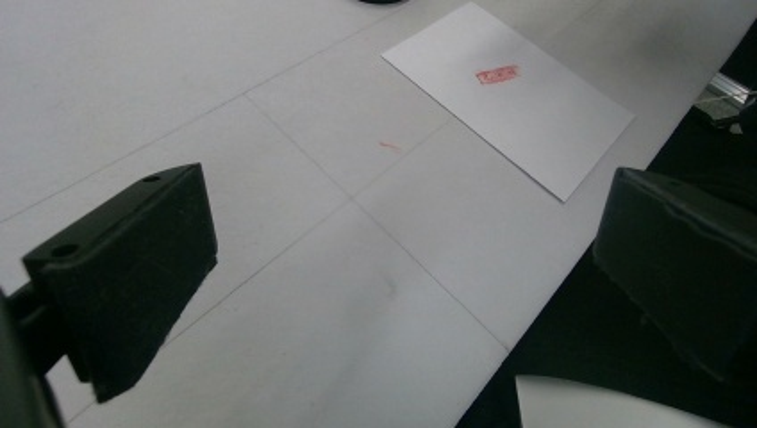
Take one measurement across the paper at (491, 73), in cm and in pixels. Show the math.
Actual span ~ 14.9 cm
Edge pixels: (431, 25), (599, 159)
Apparent span = sqrt((599 - 431)**2 + (159 - 25)**2) = 215 px
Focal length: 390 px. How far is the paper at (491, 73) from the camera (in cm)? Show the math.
Distance from the camera = focal length * actual span / apparent span = 390 * 14.9 / 215 = 27.0 cm
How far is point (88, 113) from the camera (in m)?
0.202
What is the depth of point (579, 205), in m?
0.224
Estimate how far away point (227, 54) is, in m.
0.237
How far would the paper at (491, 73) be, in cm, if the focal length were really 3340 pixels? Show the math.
Distance from the camera = focal length * actual span / apparent span = 3340 * 14.9 / 215 = 231.5 cm
